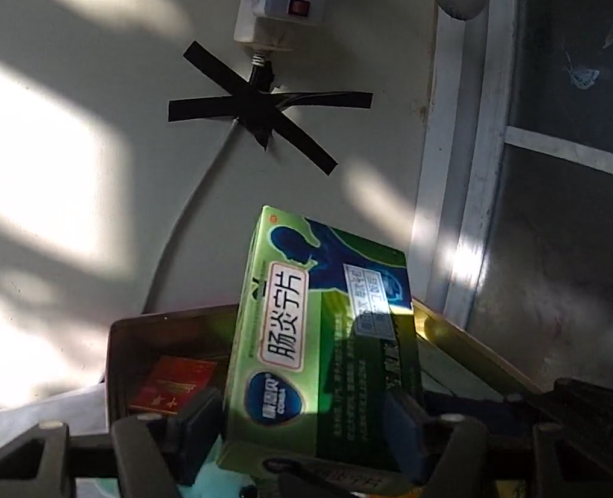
Where along the depth axis is point <467, 63>, counting from the camera? 19.9 inches
Where along the depth axis is the green medicine box at <323, 346>, counting from the camera? 6.7 inches
Where along the depth axis is point <158, 202>, counting from the camera? 15.3 inches
Where along the depth axis is point <164, 147>, counting from the camera? 14.8 inches
Where along the depth axis is point <502, 175>, counting from the camera? 21.2 inches
